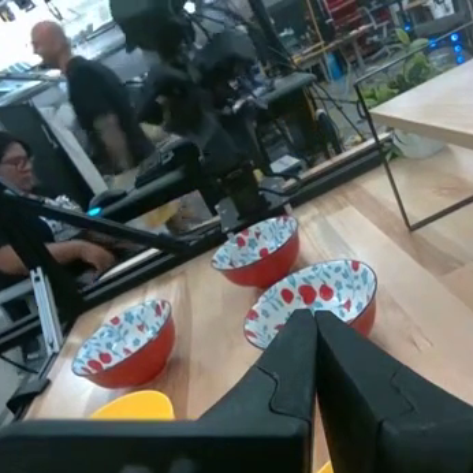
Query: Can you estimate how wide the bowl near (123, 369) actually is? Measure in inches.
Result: My estimate is 4.2 inches.
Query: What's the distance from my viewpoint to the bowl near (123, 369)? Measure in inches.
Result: About 17.3 inches.
